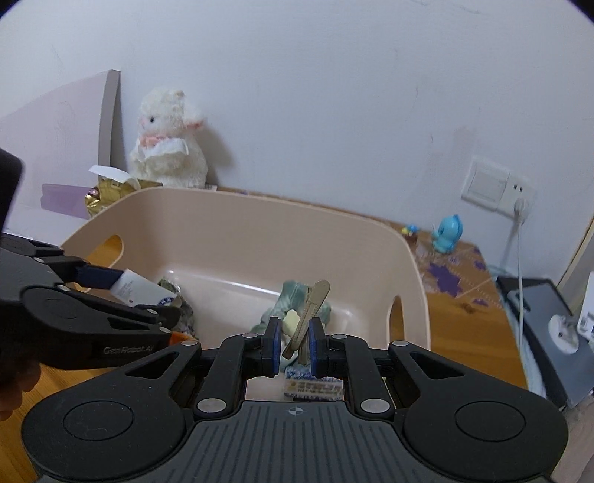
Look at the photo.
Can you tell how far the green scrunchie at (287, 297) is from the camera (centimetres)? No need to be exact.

27 cm

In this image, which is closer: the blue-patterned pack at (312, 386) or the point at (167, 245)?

the blue-patterned pack at (312, 386)

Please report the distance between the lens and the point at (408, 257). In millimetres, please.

214 mm

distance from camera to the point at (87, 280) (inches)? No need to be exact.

7 in

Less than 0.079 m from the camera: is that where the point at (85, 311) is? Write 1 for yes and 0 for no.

0

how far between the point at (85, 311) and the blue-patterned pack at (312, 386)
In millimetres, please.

160 mm

